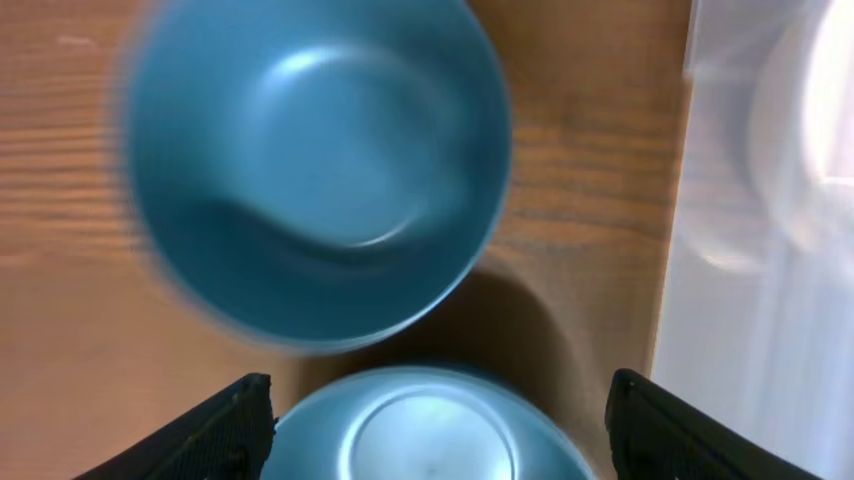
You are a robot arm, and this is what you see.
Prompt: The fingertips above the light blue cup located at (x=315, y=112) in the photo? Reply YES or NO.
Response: NO.

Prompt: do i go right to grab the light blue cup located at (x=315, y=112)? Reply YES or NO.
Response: NO

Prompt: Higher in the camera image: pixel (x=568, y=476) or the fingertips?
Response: In the camera image, the fingertips appear higher than pixel (x=568, y=476).

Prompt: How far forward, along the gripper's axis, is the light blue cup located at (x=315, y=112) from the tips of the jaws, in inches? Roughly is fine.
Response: It's 7 in.

